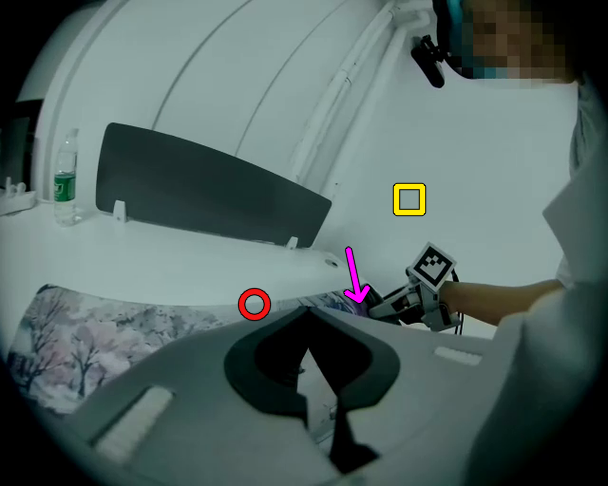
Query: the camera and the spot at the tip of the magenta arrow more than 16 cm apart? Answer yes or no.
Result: yes
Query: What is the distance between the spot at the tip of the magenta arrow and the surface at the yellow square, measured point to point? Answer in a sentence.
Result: The direct distance between the spot at the tip of the magenta arrow and the surface at the yellow square works out to 52.0 cm.
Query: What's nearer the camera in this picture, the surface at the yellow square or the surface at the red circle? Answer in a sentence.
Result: Measured from the camera, the closer of the surface at the yellow square and the surface at the red circle is the surface at the red circle.
